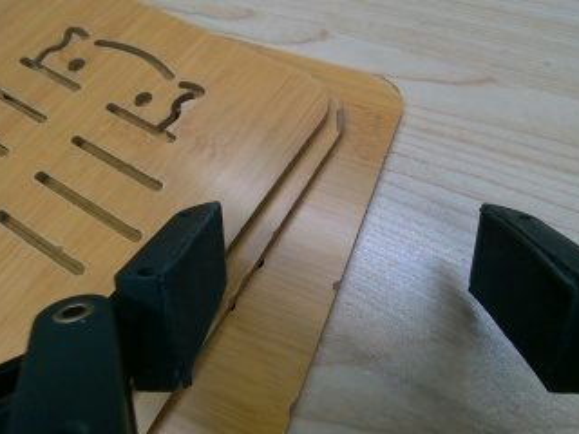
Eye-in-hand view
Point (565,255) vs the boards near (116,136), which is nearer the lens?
Point (565,255).
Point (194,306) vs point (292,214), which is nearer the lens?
Point (194,306).
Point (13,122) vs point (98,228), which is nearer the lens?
Point (98,228).
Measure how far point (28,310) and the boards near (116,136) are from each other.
Approximately 5.8 cm.
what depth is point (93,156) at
Approximately 13.0 cm.
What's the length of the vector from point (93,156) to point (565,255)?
Approximately 13.1 cm.
